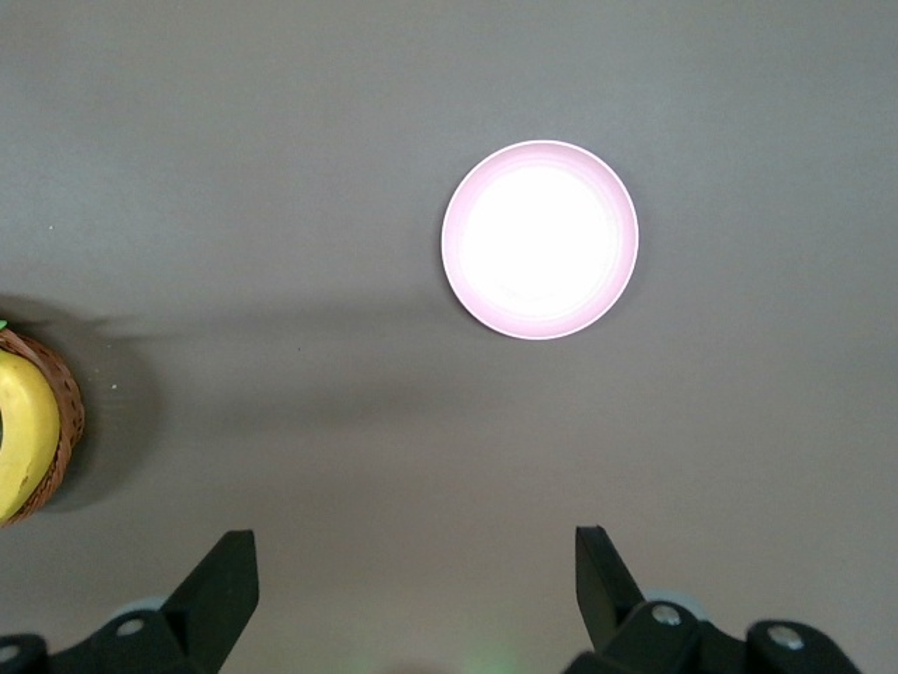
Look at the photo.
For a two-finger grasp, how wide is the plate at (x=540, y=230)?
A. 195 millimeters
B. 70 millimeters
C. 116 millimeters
A
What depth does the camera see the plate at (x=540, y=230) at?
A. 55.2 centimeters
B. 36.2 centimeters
A
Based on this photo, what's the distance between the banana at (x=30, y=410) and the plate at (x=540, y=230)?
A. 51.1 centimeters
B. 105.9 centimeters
A
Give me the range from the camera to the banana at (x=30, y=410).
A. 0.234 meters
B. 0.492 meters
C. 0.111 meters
B
